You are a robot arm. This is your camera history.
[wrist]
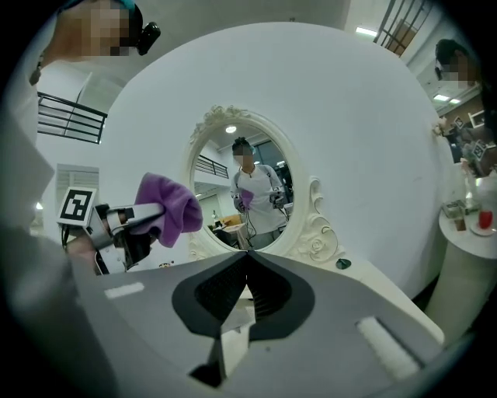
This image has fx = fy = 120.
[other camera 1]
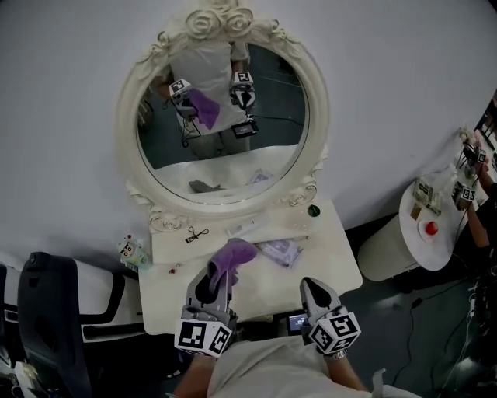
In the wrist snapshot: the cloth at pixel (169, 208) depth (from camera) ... 20 centimetres
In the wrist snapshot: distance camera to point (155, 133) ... 57 centimetres
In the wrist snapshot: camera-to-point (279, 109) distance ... 41 centimetres
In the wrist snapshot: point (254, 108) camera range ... 43 centimetres
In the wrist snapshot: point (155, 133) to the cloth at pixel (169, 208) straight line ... 69 centimetres
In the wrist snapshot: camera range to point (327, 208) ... 38 centimetres
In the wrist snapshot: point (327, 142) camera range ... 38 centimetres
